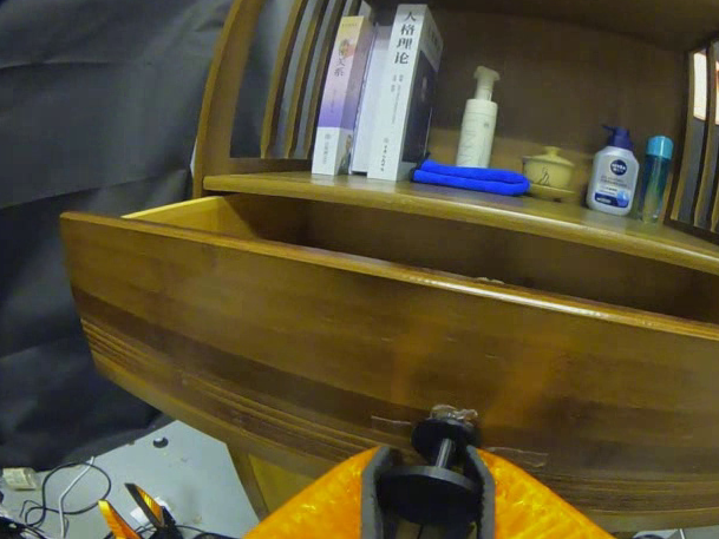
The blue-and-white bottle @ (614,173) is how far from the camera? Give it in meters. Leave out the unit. 0.408
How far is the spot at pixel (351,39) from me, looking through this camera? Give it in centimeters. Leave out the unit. 37.9
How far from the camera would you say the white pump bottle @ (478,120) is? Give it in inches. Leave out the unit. 17.6
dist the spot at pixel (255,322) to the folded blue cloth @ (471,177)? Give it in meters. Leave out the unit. 0.335
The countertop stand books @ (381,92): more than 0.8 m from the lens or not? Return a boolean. false
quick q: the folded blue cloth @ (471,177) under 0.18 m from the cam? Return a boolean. false
